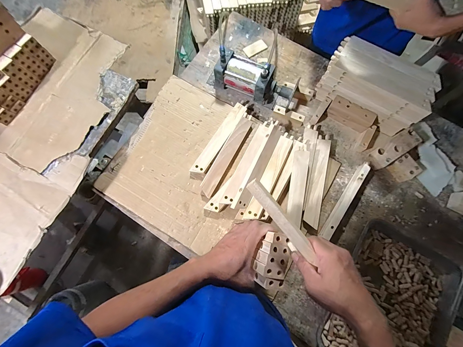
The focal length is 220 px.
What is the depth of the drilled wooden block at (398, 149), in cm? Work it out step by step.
Edge pixels: (370, 165), (416, 133)
Physical size: about 17.3 cm
Size in pixels = sqrt((416 - 370)^2 + (165 - 133)^2) = 56 px
Depth = focal length * physical size / size in pixels = 220 * 17.3 / 56 = 68.0 cm
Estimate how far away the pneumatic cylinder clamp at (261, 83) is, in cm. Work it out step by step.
Edge pixels: (215, 64), (292, 98)
Physical size: about 28.7 cm
Size in pixels = sqrt((292 - 215)^2 + (98 - 64)^2) = 84 px
Depth = focal length * physical size / size in pixels = 220 * 28.7 / 84 = 75.2 cm
